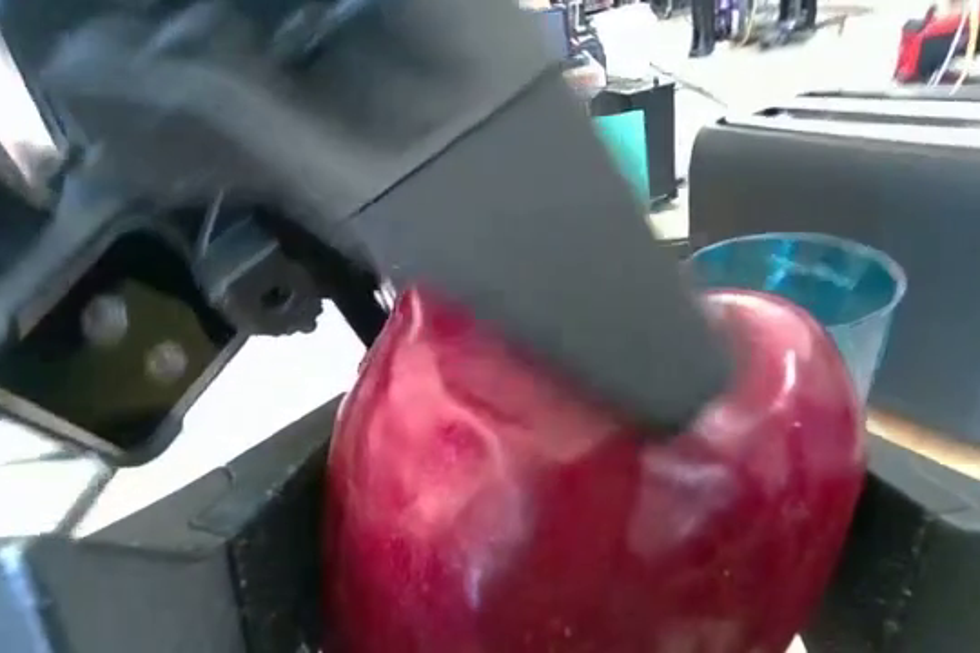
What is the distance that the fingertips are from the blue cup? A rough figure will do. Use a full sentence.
From the end effector fingertips to the blue cup it is 23 centimeters.
